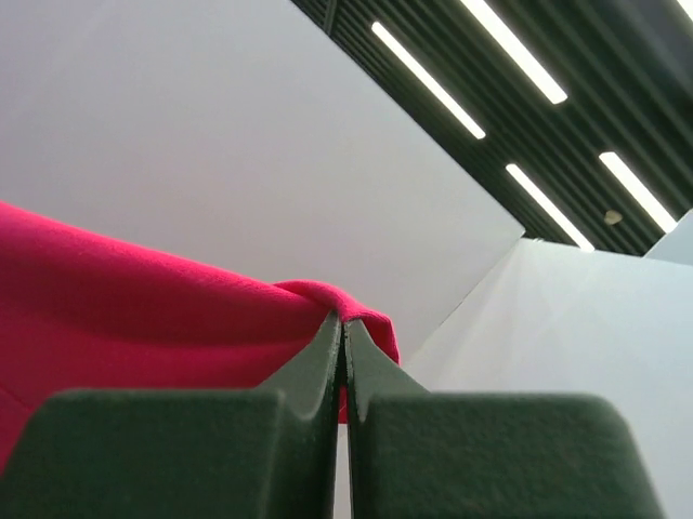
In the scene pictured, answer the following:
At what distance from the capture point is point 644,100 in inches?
95.50

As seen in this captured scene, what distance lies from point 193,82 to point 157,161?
15.9 cm

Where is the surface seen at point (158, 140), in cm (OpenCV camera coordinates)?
(-34.2, -22.6, 76.8)

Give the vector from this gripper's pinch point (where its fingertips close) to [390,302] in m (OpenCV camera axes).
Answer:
(0.101, 0.068, 0.829)

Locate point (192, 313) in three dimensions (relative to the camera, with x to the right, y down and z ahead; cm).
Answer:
(-5.5, 1.7, 15.2)

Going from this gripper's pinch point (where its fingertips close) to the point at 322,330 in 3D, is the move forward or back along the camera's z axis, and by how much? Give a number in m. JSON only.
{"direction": "back", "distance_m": 0.027}

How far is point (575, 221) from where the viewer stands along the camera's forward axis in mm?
2826

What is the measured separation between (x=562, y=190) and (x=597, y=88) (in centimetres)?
64.2

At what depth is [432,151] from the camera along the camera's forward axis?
3.120 ft

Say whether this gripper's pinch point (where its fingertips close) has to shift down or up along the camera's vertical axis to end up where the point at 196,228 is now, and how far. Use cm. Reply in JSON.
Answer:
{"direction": "up", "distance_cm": 8.7}

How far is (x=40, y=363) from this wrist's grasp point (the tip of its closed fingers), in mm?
110

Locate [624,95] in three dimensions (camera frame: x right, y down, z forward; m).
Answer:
(1.633, -0.995, 2.476)

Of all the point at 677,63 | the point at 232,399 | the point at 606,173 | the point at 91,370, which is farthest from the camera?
the point at 606,173

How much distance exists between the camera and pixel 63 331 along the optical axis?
15.1 centimetres

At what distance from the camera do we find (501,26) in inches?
106.68

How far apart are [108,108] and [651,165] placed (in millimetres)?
2953

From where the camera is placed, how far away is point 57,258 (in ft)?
0.470

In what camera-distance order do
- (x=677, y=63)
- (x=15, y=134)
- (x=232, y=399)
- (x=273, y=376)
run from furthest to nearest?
(x=677, y=63)
(x=15, y=134)
(x=273, y=376)
(x=232, y=399)

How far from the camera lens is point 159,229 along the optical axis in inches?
31.00

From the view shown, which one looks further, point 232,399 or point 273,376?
point 273,376

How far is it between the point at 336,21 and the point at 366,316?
10.819 ft

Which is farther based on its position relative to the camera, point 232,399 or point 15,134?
point 15,134

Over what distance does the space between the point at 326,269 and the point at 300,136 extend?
277 mm

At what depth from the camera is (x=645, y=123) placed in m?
2.473

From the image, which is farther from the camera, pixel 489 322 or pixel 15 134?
pixel 489 322

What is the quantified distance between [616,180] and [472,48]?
1.270 metres

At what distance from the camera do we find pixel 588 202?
276.6 cm
